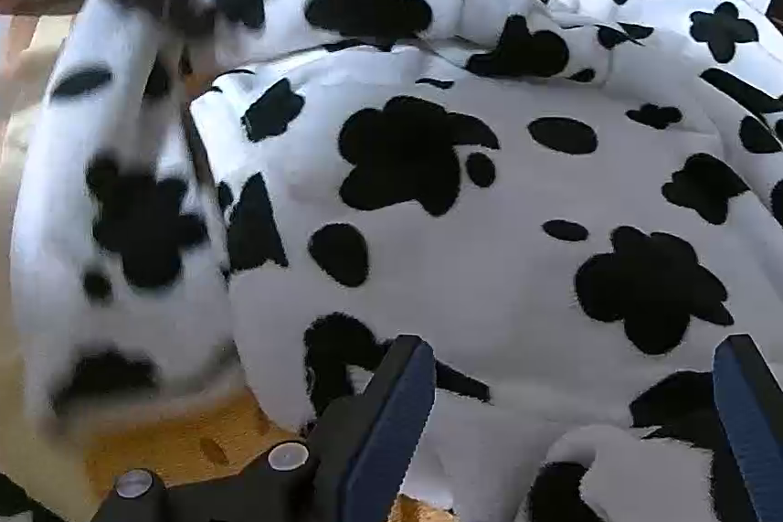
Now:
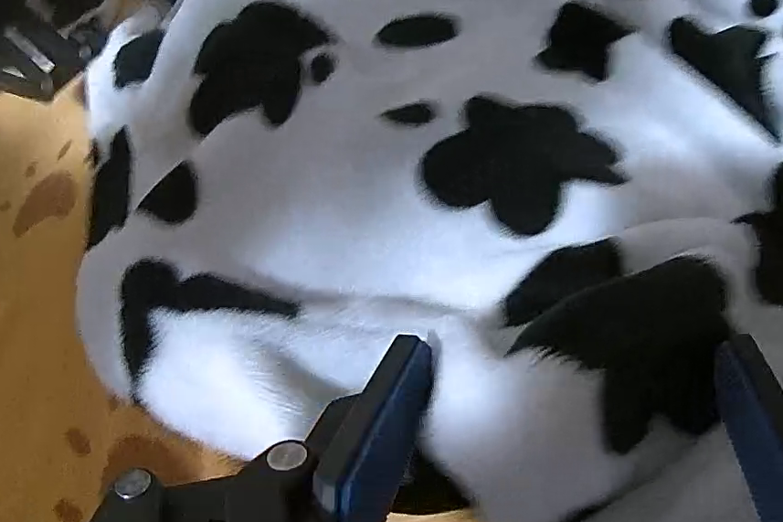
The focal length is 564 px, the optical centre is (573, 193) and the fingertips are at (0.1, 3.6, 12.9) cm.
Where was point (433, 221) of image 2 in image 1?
[580, 329]
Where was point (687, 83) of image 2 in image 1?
out of view
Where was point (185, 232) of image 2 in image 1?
[362, 296]
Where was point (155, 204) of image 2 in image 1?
[324, 260]
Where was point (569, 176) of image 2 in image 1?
[689, 311]
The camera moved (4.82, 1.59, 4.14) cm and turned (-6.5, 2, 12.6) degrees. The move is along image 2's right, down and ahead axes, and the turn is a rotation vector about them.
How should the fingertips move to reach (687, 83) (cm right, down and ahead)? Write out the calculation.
Match in image 1: out of view, so can't triangulate
Estimated depth: about 21.4 cm
Right of the camera = (x - centre x) * depth / focal length = (687 - 573) * 21.4 / 564 = 4.3 cm
Down from the camera = (y - centre y) * depth / focal length = (83 - 193) * 21.4 / 564 = -4.2 cm
From the fingertips = (right, down, depth) - fingertips = (4.3, -4.2, 21.4) - (0.1, 3.6, 12.9) = (4.2, -7.8, 8.5) cm
Between the fingers? no
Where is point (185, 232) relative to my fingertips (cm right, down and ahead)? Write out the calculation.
Match in image 1: (362, 296)
Lens distortion: too large to triangulate
Estimated depth: about 13.9 cm
Right of the camera: about -11.6 cm
Down from the camera: about 1.2 cm
From the fingertips = (right, down, depth) - fingertips = (-11.6, 1.2, 13.9) - (0.1, 3.6, 12.9) = (-11.7, -2.4, 1.0) cm
Between the fingers? no
